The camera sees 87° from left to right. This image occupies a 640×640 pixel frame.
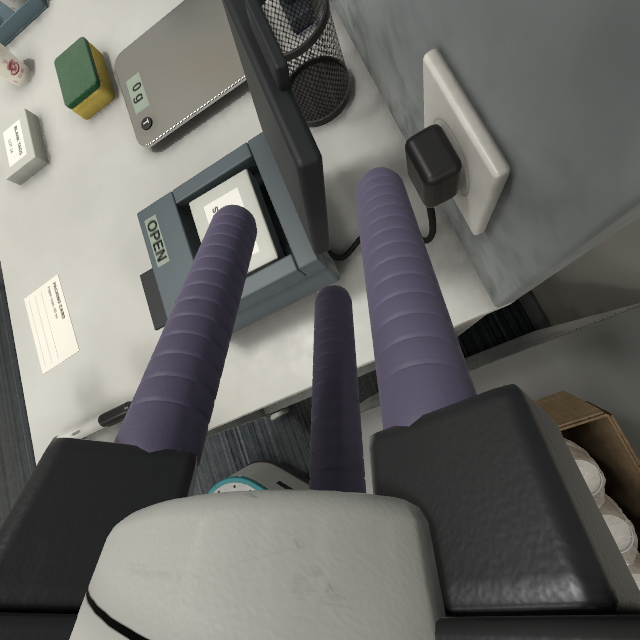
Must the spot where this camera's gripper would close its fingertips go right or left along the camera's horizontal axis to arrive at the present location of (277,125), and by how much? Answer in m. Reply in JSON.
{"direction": "left", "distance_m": 0.021}

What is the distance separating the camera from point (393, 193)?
98 millimetres

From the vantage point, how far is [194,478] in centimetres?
6.6

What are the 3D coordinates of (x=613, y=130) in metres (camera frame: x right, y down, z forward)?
(0.084, -0.055, 0.097)

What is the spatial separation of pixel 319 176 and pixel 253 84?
3.76 inches

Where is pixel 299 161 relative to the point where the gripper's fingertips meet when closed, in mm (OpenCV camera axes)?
(-8, -44, 30)

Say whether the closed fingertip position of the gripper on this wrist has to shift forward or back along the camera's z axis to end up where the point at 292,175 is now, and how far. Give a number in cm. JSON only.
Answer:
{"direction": "forward", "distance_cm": 6.5}

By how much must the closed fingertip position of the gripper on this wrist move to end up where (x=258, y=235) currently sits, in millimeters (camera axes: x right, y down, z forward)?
(-54, -43, 169)

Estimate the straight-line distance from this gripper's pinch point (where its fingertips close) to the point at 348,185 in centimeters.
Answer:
26.4

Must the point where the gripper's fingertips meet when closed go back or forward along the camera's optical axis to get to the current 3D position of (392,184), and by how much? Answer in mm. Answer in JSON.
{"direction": "back", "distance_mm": 34}

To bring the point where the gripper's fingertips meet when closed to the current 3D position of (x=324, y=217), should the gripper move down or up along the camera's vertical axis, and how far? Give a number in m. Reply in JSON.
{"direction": "up", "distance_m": 0.033}

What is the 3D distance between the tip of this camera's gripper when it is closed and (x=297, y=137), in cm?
6.7

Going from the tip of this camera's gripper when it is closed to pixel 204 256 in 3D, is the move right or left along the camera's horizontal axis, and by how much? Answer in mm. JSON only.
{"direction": "left", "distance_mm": 33}

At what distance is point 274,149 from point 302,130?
0.096 metres

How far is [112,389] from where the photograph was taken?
0.443 m

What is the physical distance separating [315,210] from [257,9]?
10.2 cm

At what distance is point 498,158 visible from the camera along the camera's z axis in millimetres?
164

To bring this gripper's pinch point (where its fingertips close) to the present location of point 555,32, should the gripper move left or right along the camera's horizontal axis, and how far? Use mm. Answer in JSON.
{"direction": "right", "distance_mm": 72}

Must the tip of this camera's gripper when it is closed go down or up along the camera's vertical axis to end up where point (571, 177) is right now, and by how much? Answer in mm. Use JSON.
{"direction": "up", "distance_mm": 18}

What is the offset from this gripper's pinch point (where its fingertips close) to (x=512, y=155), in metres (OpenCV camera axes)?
(0.092, -0.043, 0.020)
